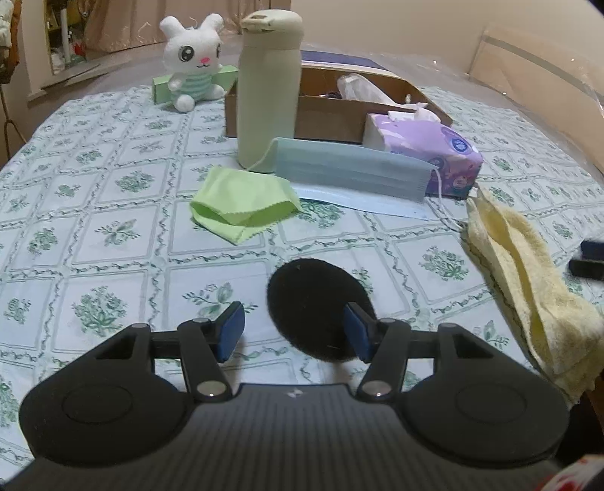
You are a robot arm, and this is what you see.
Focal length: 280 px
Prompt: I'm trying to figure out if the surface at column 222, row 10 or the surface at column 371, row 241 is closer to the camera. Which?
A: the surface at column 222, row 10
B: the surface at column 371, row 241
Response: B: the surface at column 371, row 241

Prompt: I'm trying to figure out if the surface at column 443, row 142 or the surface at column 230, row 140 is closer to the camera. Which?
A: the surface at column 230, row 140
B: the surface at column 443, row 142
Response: B: the surface at column 443, row 142

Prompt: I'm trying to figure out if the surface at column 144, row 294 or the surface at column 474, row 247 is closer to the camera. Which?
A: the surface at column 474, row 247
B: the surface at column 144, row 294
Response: B: the surface at column 144, row 294

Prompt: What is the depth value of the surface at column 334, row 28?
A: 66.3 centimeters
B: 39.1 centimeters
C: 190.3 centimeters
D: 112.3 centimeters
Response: D: 112.3 centimeters

